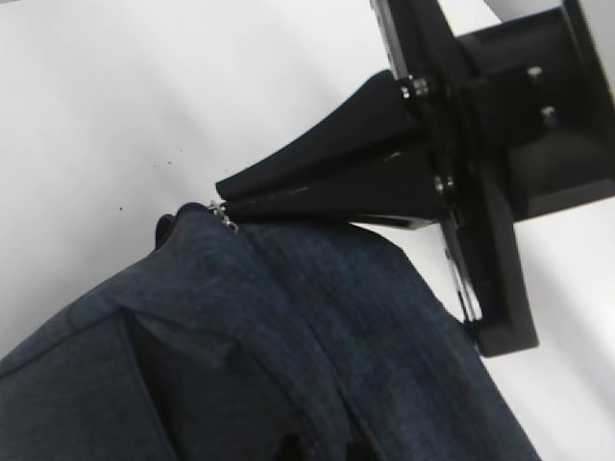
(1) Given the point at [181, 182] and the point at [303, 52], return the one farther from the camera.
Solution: The point at [303, 52].
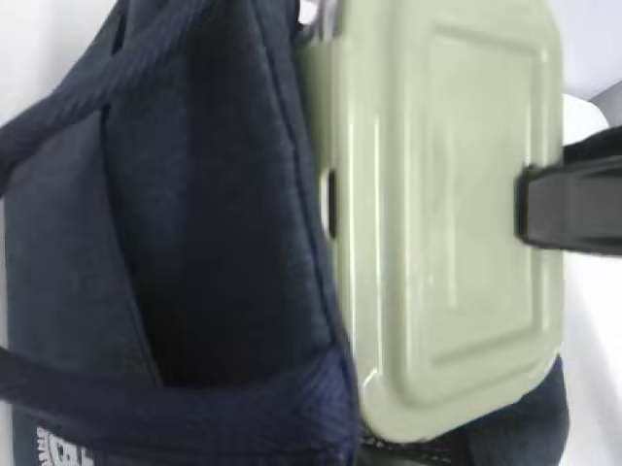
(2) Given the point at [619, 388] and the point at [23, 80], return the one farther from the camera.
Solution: The point at [619, 388].
